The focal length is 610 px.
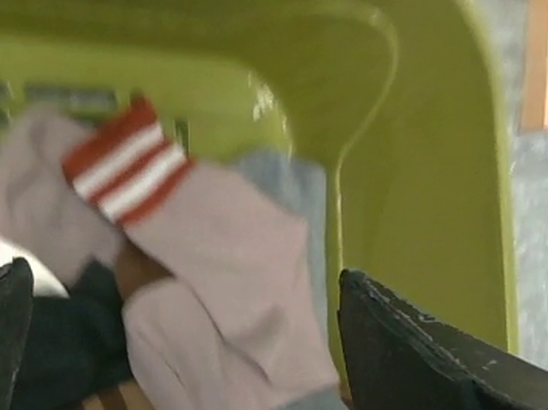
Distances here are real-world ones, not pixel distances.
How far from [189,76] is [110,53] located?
49 millimetres

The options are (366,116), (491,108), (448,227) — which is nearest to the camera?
(491,108)

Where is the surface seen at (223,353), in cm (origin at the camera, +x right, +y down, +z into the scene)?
(-2.6, 7.6, 30.5)

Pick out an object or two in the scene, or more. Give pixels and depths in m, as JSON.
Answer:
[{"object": "taupe socks", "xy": [233, 281], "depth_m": 0.317}]

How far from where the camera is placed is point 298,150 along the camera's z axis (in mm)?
384

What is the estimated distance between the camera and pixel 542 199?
1.876ft

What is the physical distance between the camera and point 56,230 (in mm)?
296

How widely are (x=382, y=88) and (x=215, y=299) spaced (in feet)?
0.461

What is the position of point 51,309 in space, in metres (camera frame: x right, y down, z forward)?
(-0.098, 0.046, 0.256)

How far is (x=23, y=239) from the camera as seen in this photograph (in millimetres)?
278

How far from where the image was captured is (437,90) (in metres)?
0.300

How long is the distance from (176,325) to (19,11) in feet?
0.564

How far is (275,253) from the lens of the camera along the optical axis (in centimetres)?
33.4

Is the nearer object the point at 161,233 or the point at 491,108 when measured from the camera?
the point at 491,108

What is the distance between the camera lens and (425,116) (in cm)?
30.9

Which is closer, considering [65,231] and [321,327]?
[65,231]

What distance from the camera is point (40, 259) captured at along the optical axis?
0.283 meters

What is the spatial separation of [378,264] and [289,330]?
0.062m
